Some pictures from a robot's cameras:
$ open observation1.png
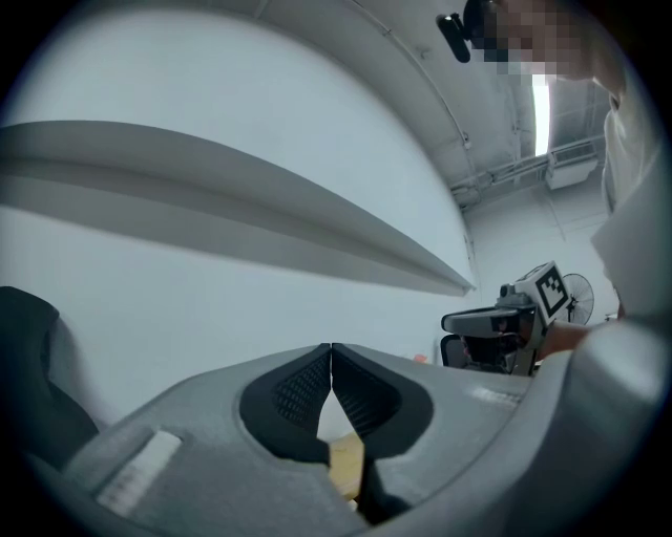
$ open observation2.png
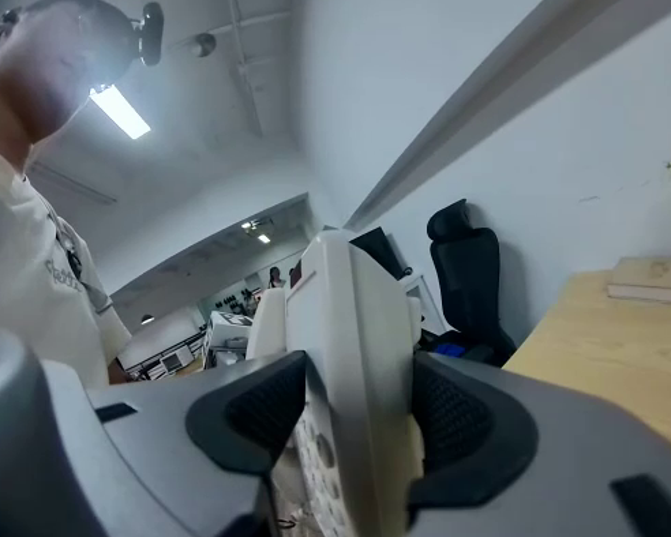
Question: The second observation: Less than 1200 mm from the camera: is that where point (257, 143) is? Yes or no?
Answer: no

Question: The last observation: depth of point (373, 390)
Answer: Looks like 76 mm.

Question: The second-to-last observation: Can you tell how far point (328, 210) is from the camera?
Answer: Maybe 419 mm.

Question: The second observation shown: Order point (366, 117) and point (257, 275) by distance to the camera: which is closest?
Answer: point (366, 117)

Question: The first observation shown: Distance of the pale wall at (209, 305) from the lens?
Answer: 289 mm from the camera.

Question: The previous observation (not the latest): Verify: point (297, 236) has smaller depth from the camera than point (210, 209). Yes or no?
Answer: no

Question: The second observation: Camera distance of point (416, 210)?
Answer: I'd estimate 1296 mm.

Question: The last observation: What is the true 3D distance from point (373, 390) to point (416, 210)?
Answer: Around 1404 mm, point to point.

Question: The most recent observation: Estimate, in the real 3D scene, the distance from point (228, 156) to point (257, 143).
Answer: About 475 mm, straight-line.

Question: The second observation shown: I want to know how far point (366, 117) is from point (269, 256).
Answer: Looks like 5289 mm.

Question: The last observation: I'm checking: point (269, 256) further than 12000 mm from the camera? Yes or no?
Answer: no

